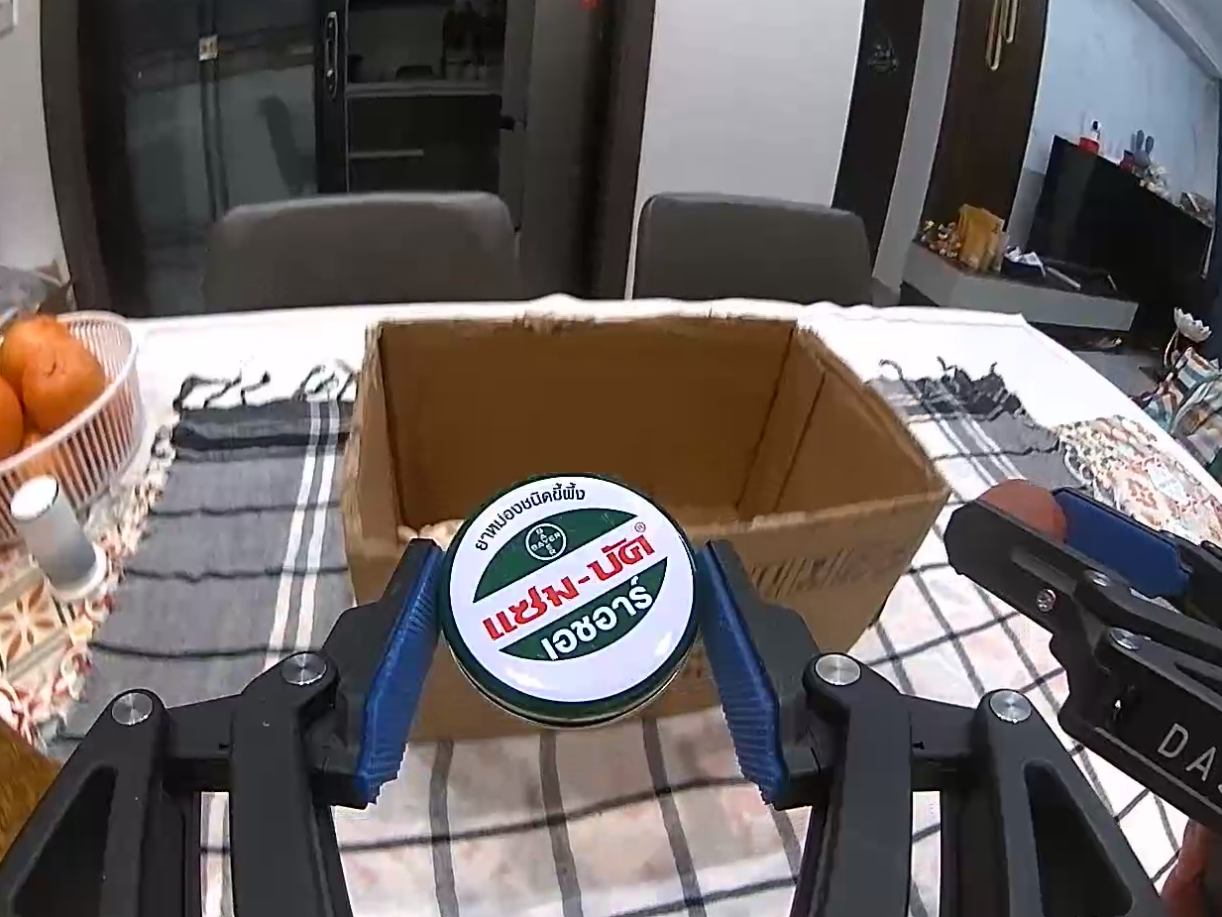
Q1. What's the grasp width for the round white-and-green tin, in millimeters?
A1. 45 millimetres

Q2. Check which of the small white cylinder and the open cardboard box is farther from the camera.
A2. the small white cylinder

